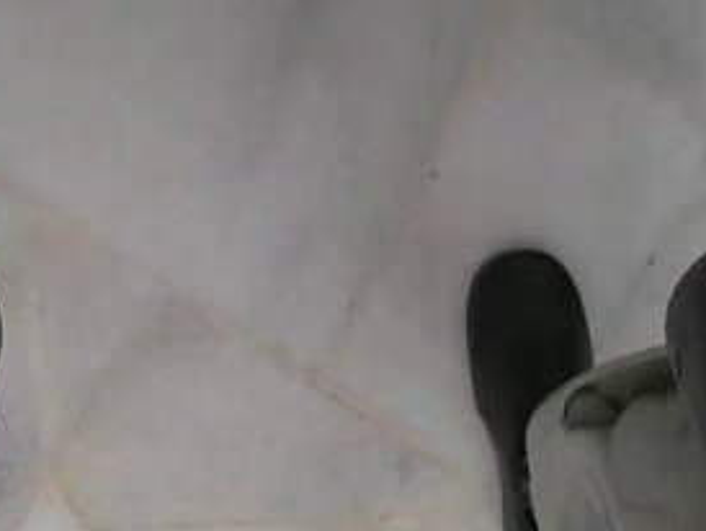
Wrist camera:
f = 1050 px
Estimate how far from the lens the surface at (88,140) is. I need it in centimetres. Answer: From the look of it, the surface at (88,140) is 60.3 centimeters from the camera.
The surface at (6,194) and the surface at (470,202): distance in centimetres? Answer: Straight-line distance, the surface at (6,194) to the surface at (470,202): 27.1 centimeters.
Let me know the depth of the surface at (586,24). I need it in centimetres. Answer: The surface at (586,24) appears at a camera distance of 60.3 centimeters.
